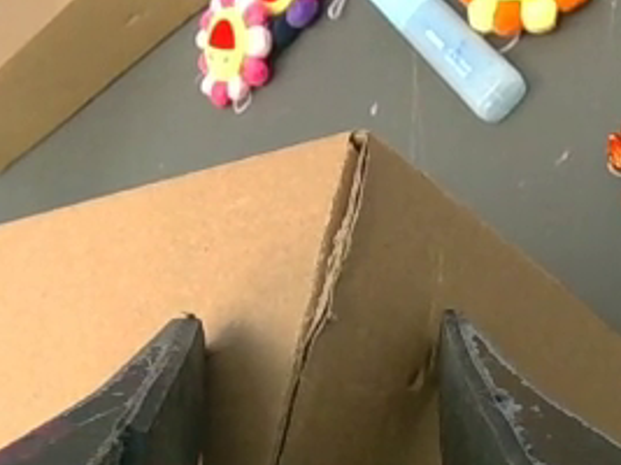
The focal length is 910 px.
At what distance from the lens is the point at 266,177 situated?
0.160 m

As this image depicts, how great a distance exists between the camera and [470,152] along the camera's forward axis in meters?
0.373

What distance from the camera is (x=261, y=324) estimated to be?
5.65 inches

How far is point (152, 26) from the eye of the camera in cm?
59.0

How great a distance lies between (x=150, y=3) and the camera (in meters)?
0.575

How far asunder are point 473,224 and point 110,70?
1.640 ft

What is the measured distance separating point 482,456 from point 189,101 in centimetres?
47.0

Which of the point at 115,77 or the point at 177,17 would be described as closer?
the point at 177,17

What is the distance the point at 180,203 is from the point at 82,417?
8.0 centimetres

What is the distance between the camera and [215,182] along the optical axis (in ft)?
0.564

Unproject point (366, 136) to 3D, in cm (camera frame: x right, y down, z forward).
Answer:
(0.9, -1.6, 14.8)

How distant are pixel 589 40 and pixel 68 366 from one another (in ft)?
0.818

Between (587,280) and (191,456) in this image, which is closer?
(191,456)

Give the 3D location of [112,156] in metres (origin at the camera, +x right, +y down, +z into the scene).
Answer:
(-0.127, -0.049, 0.594)

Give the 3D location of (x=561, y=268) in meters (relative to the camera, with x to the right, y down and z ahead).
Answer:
(0.090, 0.013, 0.321)

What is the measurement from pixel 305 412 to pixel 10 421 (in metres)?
0.086

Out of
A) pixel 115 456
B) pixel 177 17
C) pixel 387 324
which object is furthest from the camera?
pixel 177 17

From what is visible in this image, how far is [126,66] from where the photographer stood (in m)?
0.619

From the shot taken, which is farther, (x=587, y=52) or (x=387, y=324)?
(x=587, y=52)

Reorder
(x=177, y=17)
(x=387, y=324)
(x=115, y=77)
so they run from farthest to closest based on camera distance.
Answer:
(x=115, y=77) > (x=177, y=17) > (x=387, y=324)

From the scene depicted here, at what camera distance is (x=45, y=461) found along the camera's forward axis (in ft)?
0.294

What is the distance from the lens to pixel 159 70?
23.32 inches

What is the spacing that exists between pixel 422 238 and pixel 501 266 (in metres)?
0.023
